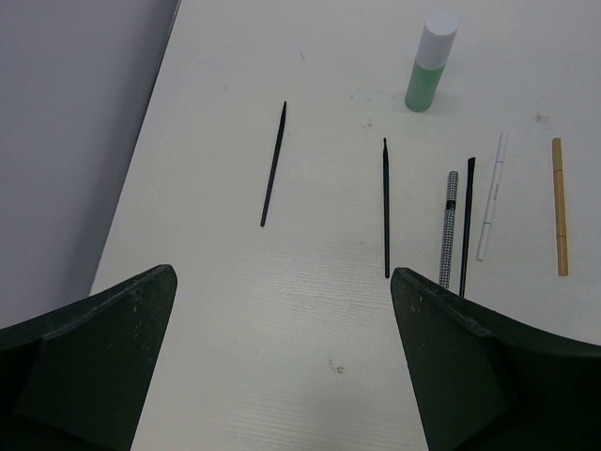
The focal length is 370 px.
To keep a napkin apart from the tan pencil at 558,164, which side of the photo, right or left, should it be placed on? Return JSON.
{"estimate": "left"}
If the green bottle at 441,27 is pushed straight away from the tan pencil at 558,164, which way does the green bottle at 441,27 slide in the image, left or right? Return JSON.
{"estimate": "left"}
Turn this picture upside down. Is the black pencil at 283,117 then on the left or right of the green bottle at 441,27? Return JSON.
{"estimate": "right"}
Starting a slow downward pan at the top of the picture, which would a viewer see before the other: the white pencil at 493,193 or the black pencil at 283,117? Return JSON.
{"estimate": "the black pencil"}
